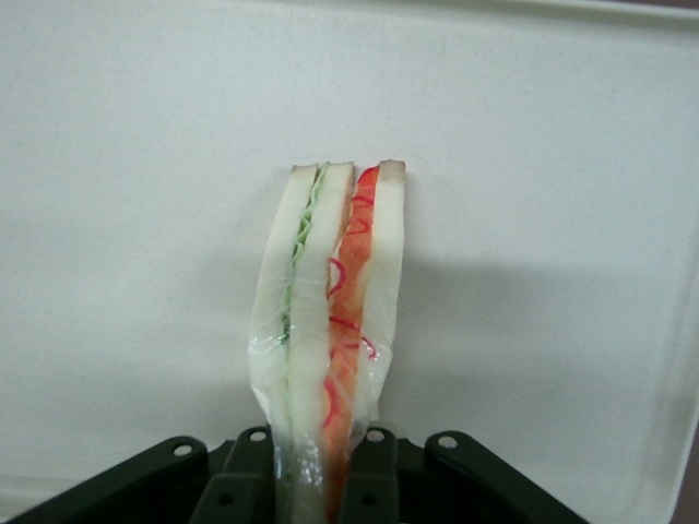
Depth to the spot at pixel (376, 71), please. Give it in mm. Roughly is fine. The camera is separated from the spot at pixel (376, 71) by 187mm.
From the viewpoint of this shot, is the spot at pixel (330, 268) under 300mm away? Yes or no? Yes
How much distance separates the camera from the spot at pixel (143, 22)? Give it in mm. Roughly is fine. The camera is separated from the spot at pixel (143, 22) by 182mm.
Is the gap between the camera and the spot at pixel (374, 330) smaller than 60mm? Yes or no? No
